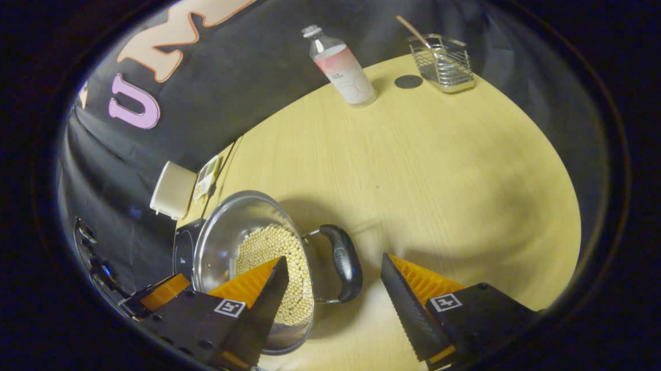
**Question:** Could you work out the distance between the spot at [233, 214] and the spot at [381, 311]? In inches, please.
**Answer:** about 10.7 inches

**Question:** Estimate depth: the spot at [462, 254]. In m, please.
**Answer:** about 0.138 metres

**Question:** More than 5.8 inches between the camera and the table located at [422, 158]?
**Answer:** yes

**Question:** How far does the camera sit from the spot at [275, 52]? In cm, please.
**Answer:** about 29.2 centimetres

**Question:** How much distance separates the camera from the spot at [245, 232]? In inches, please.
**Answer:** about 11.8 inches

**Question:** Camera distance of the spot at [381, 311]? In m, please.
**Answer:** about 0.151 metres

